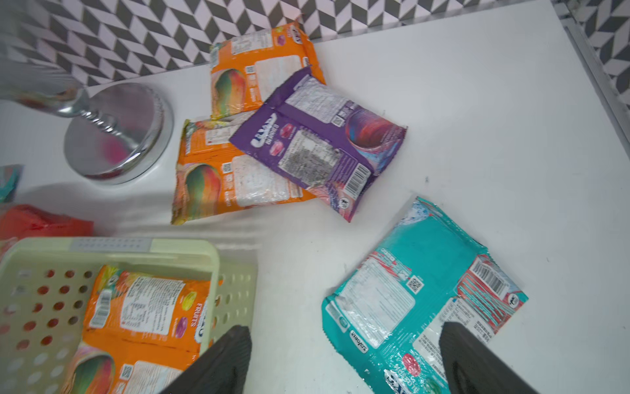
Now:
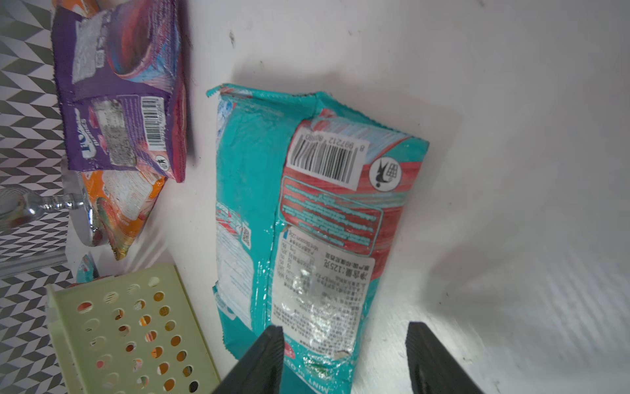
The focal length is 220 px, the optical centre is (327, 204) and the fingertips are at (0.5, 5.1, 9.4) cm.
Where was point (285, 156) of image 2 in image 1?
[470, 264]
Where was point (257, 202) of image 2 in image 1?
[437, 273]
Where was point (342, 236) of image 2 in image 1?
[488, 317]
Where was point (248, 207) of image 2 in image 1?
[426, 271]
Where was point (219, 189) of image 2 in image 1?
[393, 244]
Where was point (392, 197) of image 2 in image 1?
[512, 311]
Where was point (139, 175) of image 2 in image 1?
[288, 185]
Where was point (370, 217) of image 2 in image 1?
[502, 314]
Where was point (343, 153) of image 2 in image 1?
[500, 282]
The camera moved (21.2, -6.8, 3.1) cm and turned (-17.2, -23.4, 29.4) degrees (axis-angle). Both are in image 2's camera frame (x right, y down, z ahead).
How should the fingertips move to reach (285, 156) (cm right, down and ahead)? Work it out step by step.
Match in image 1: (470, 264)
Lens distortion: small
With the camera's turn undone = (470, 264) rotated by (17.2, 23.4, -29.4) degrees = (660, 60)
Parallax in x = 660 − 285 = 375 px
Pixels from centre = 660 − 327 = 333 px
Depth = (focal length × move right − pixels from centre × move ahead) / parallax = (220 × 21.2 − 333 × 3.1) / 375 = (4664 − 1032.3) / 375 = 3631.7 / 375 = 9.7 cm
Right of the camera = (x − centre x) × depth / focal length = (285 − 327) × 9.7 / 220 = -1.9 cm
Down from the camera = (y − centre y) × depth / focal length = (156 − 204) × 9.7 / 220 = -2.1 cm
Offset = (right, down, depth) − fingertips = (-1.9, -2.1, 9.7) − (0.5, 5.1, 9.4) = (-2.4, -7.2, 0.3) cm
Is that point where the fingertips would close? no
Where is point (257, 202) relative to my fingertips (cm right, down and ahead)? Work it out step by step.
Match in image 1: (437, 273)
Lens distortion: small
With the camera's turn undone = (437, 273) rotated by (17.2, 23.4, -29.4) degrees = (595, 105)
Parallax in x = 595 − 257 = 338 px
Pixels from centre = 595 − 327 = 268 px
Depth = (focal length × move right − pixels from centre × move ahead) / parallax = (220 × 21.2 − 268 × 3.1) / 338 = (4664 − 830.8) / 338 = 3833.2 / 338 = 11.3 cm
Right of the camera = (x − centre x) × depth / focal length = (257 − 327) × 11.3 / 220 = -3.6 cm
Down from the camera = (y − centre y) × depth / focal length = (202 − 204) × 11.3 / 220 = -0.1 cm
Offset = (right, down, depth) − fingertips = (-3.6, -0.1, 11.3) − (0.5, 5.1, 9.4) = (-4.1, -5.2, 1.9) cm
Is that point where the fingertips would close? no
